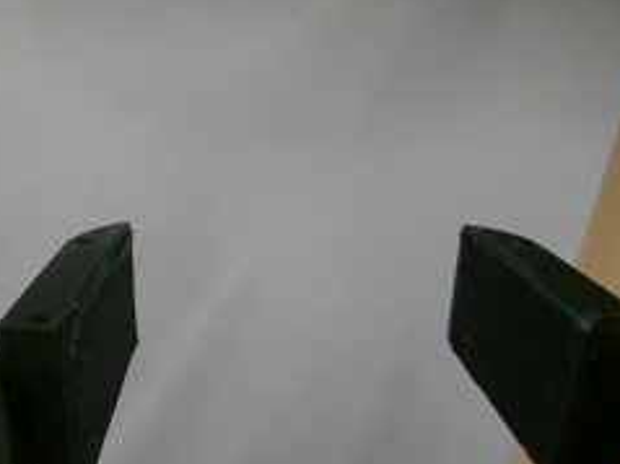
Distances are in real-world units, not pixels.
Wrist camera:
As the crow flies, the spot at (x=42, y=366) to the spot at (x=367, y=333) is 0.140 m.
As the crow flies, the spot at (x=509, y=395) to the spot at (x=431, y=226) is 0.134 m.
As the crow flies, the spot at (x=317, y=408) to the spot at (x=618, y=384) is 0.116 m.
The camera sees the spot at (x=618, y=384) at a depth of 0.076 m.
